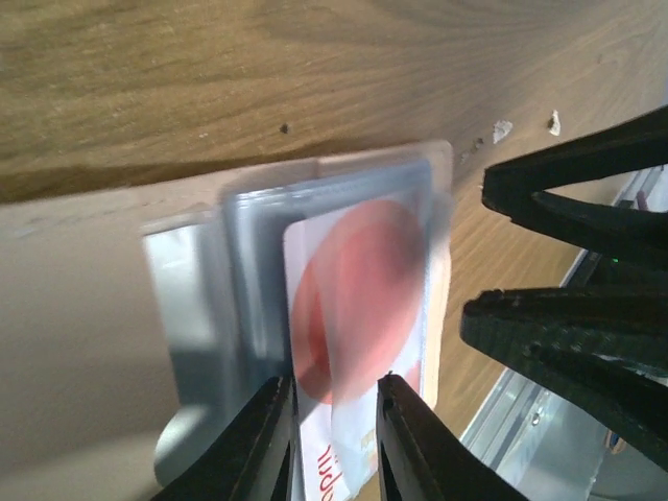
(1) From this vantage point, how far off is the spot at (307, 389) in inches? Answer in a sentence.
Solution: In this image, the depth of the spot at (307, 389) is roughly 4.1 inches.
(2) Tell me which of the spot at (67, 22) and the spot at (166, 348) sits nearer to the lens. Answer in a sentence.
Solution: Looking at the spot at (67, 22) and the spot at (166, 348), what sits nearer the lens is the spot at (67, 22).
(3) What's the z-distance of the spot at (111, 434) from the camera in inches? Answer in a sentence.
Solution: The photo places the spot at (111, 434) at a depth of 3.0 inches.
